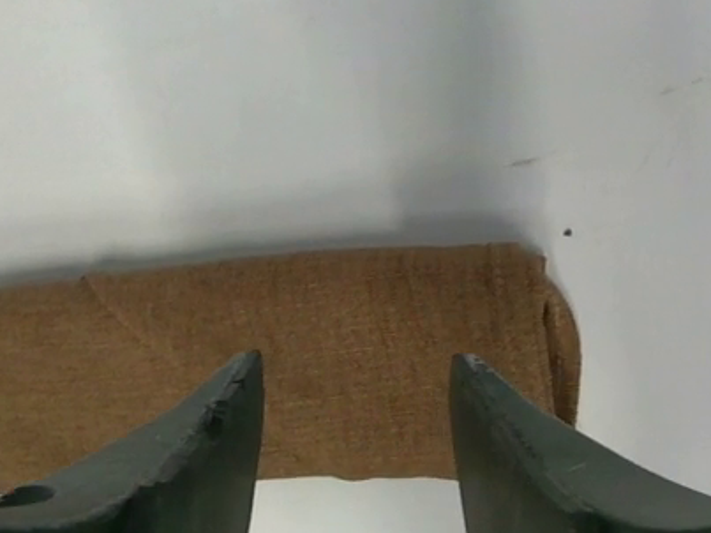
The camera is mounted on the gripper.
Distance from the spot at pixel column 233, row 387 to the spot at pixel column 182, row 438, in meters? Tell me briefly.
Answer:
Around 0.023 m, point to point.
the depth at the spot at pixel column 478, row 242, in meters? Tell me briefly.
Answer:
0.242 m.
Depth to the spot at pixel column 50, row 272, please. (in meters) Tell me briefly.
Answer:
Roughly 0.294 m.
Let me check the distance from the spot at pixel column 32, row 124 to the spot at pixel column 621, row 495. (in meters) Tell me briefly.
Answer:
Somewhere around 0.268 m.
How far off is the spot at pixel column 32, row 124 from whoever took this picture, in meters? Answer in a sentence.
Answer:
Its depth is about 0.275 m.
